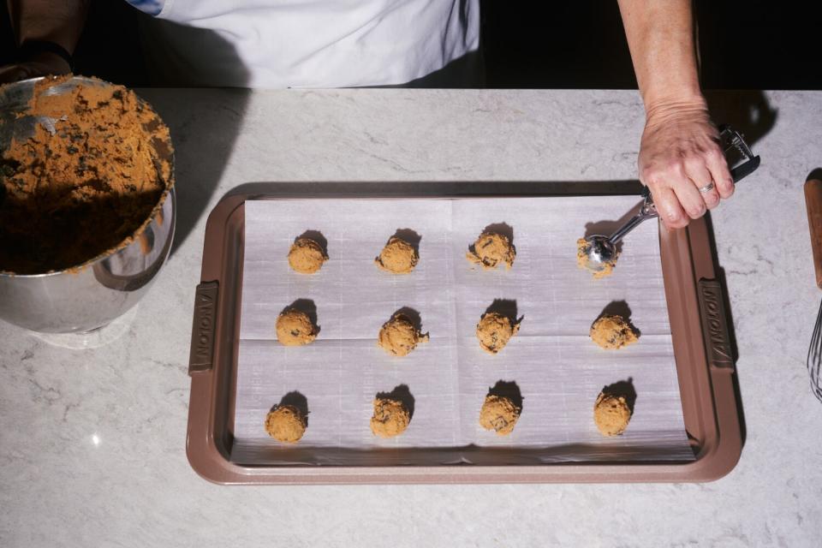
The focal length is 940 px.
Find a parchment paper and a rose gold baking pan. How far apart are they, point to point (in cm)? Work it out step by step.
Parchment paper: at (451, 326), depth ≈ 84.3 cm
Rose gold baking pan: at (486, 464), depth ≈ 79.0 cm
Offset across the image ≈ 11.6 cm
Depth offset = 84.3 - 79.0 = 5.3 cm
Total distance = √(offset across the image² + depth offset²) = √(11.6² + 5.3²) = 12.8 cm
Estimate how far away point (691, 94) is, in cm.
81.1
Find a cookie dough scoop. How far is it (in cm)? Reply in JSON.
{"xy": [647, 209], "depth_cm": 84.0}
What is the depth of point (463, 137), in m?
0.928
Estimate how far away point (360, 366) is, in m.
0.827
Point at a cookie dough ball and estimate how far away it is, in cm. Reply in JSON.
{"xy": [400, 336], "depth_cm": 81.7}
